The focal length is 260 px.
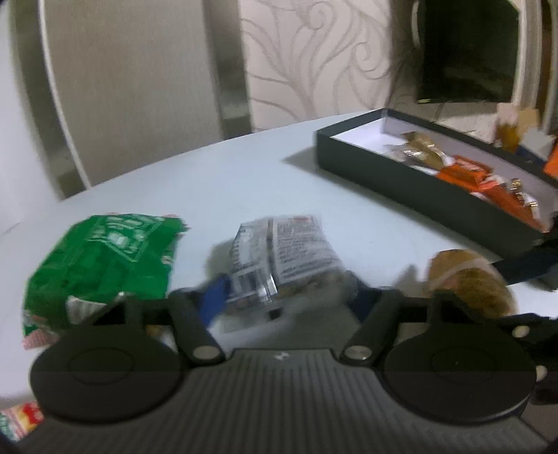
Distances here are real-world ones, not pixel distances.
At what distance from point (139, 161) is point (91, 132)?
10.8cm

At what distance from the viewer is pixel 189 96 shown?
1.248ft

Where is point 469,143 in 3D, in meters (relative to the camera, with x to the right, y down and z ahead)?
(0.256, -0.098, 0.275)

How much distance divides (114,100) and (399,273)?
44.9cm

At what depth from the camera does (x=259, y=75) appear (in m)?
0.459

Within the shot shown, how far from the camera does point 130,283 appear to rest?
5.22 inches

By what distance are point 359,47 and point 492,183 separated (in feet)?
1.498

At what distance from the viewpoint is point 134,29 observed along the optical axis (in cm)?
27.2

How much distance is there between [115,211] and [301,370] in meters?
0.283

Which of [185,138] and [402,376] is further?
[185,138]

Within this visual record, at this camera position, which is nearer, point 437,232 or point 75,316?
point 75,316

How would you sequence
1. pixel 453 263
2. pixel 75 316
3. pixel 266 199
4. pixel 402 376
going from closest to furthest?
pixel 402 376
pixel 75 316
pixel 453 263
pixel 266 199

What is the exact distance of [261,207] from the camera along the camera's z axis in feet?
0.780

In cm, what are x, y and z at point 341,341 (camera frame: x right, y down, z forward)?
(3.4, 7.2, 13.2)

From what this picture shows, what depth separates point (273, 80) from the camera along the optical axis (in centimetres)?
47.7

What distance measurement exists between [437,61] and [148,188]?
72.6cm

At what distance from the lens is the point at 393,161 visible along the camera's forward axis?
212 mm

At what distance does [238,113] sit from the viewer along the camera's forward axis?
0.428 meters

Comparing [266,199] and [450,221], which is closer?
[450,221]

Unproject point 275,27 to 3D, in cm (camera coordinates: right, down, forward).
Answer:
(-1.3, -36.9, 40.9)

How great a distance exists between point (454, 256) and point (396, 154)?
19.0cm

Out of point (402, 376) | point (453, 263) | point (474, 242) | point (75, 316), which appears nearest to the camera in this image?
point (402, 376)

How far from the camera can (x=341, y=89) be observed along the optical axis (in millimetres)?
551
